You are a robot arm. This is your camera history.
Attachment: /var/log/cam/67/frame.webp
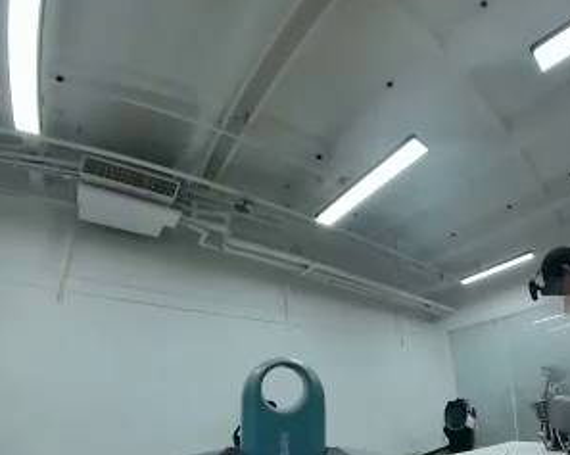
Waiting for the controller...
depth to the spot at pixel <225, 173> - 2.39 m
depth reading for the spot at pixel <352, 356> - 2.66 m
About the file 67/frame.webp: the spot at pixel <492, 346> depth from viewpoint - 3.34 m
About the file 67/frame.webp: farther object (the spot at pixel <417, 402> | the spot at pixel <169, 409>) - the spot at pixel <417, 402>
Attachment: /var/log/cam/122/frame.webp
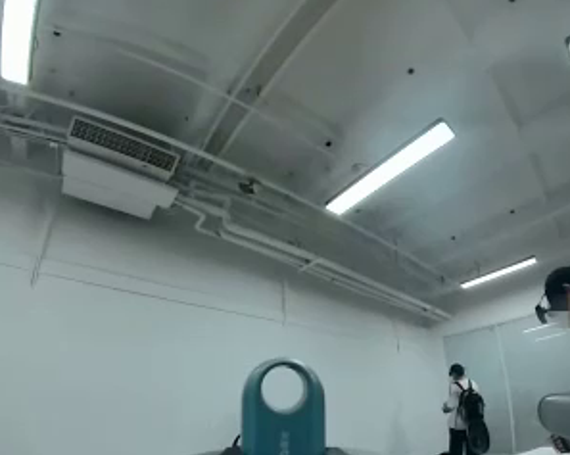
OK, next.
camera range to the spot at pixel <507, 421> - 3.02 m
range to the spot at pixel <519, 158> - 2.44 m
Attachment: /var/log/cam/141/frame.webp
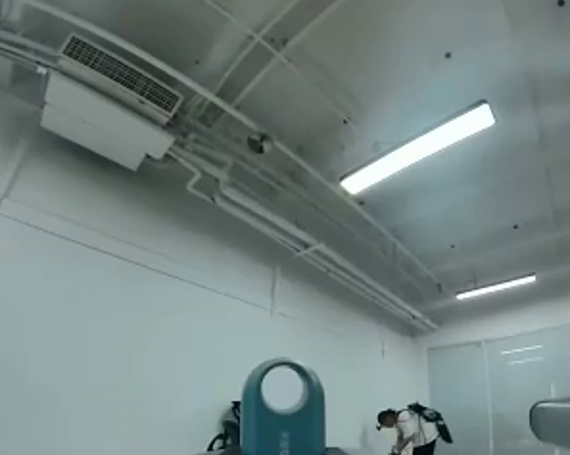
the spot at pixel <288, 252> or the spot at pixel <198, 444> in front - the spot at pixel <198, 444>
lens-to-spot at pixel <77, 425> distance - 1.20 m
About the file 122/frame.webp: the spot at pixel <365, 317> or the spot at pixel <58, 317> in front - the spot at pixel <58, 317>
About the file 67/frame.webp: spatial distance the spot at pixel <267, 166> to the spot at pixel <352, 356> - 1.95 m
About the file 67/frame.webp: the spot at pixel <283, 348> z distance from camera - 2.27 m
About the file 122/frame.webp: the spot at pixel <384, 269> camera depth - 3.60 m
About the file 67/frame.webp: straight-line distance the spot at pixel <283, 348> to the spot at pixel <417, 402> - 2.03 m
